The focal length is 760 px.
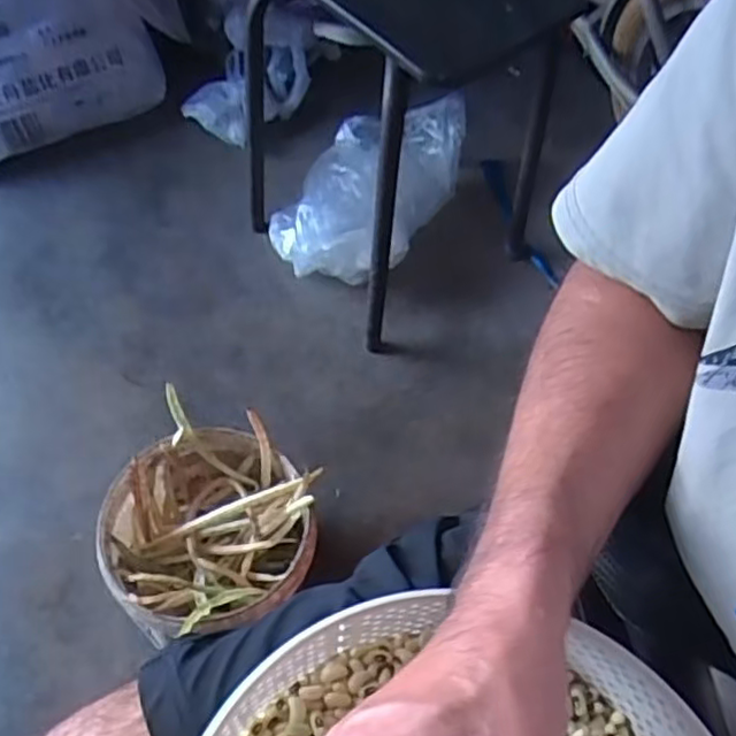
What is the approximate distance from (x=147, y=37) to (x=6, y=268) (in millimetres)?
542

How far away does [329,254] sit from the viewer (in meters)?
1.083

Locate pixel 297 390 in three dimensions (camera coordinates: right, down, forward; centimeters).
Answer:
(-9.4, 3.1, 101.0)

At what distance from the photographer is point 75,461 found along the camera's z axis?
93.8 cm

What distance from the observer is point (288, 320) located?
109.9 centimetres

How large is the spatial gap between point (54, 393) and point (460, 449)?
0.538 m

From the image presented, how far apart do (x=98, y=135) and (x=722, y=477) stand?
1292mm

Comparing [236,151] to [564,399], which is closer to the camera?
[564,399]

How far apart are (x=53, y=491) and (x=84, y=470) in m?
0.043

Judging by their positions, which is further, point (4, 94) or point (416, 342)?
point (4, 94)

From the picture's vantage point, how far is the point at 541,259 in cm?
119.9

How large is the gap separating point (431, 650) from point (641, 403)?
0.164 metres

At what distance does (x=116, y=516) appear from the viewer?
75.7 cm

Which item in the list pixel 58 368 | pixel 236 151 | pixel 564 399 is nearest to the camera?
pixel 564 399

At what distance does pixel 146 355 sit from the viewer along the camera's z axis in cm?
105.4

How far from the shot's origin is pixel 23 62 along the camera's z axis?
1228 millimetres

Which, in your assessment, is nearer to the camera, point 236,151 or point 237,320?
point 237,320

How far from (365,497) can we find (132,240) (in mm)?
575

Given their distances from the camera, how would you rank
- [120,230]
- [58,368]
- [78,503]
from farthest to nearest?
[120,230], [58,368], [78,503]

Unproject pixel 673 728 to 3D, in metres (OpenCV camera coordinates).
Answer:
(0.137, 0.162, 0.327)

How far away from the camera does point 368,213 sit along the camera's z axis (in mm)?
1120

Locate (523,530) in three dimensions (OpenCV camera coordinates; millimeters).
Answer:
(61, 64, 292)

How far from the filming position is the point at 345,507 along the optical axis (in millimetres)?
932
